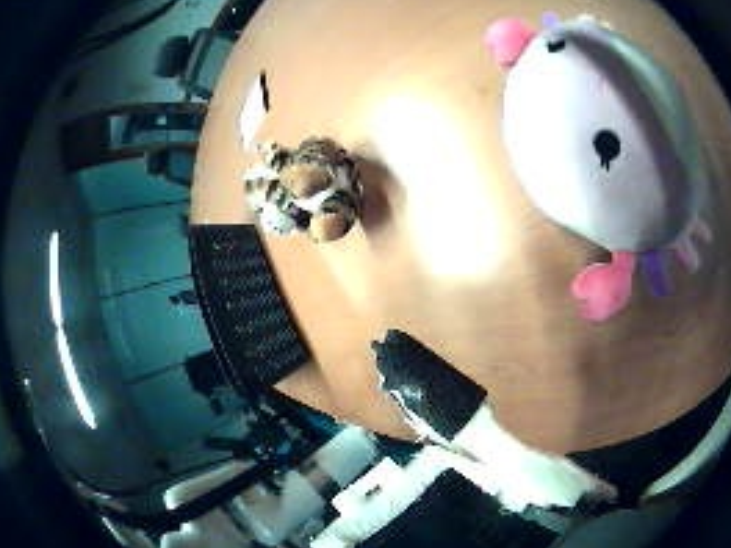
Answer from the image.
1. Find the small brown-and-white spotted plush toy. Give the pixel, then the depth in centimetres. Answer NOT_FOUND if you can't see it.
x=303, y=192, 14.1 centimetres
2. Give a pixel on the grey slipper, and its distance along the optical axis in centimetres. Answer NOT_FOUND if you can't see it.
NOT_FOUND
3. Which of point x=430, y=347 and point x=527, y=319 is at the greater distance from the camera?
Point x=430, y=347
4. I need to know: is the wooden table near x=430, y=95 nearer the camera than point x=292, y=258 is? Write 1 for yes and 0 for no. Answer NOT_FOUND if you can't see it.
1
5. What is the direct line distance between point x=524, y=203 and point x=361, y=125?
Approximately 17.7 centimetres
